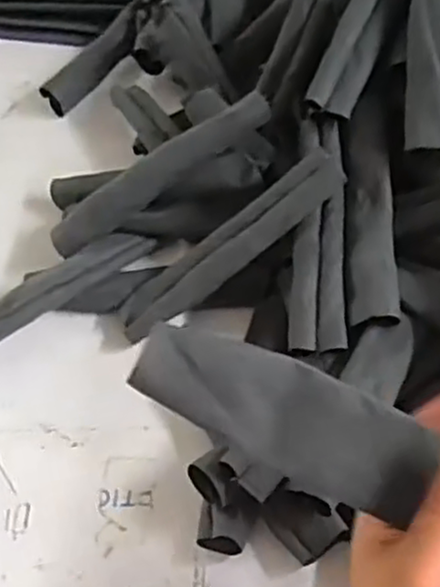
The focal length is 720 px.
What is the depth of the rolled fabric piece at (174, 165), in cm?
52.9
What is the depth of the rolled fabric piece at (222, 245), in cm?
50.0
